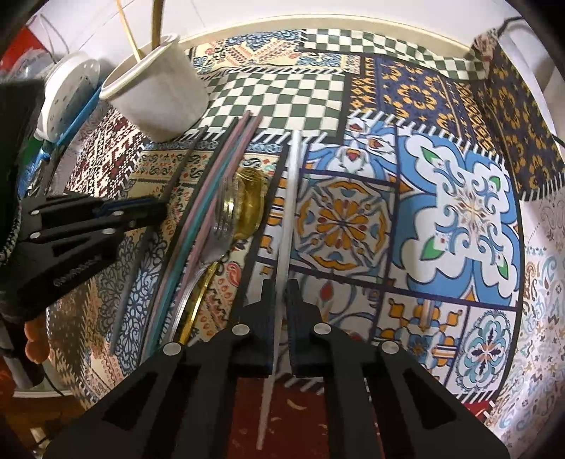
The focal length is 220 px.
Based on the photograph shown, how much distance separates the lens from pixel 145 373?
0.157ft

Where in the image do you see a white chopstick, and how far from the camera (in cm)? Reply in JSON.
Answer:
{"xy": [290, 197], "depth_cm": 14.1}

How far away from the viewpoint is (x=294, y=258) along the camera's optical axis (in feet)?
0.433

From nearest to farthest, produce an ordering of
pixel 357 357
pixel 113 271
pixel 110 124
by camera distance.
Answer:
1. pixel 357 357
2. pixel 113 271
3. pixel 110 124

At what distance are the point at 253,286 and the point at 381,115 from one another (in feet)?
0.551

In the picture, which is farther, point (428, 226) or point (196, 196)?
point (196, 196)

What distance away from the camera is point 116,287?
0.156 metres

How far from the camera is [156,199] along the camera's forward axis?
6.02 inches

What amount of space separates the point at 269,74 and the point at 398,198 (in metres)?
0.188

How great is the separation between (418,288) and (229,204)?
0.424 ft

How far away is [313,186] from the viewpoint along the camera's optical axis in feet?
0.467

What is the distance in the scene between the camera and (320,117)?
0.518 feet

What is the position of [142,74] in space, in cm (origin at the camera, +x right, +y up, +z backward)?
(-10.5, 12.4, -11.2)

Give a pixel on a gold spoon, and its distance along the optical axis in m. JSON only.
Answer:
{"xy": [253, 201], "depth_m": 0.135}

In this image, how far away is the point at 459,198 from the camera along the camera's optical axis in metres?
0.115

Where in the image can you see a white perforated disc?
(67, 88)

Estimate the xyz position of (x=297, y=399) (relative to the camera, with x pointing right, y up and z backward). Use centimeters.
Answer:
(1.3, -10.2, -10.5)

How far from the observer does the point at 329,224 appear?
0.435 feet

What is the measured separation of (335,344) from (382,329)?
0.062m

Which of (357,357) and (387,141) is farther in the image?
(387,141)
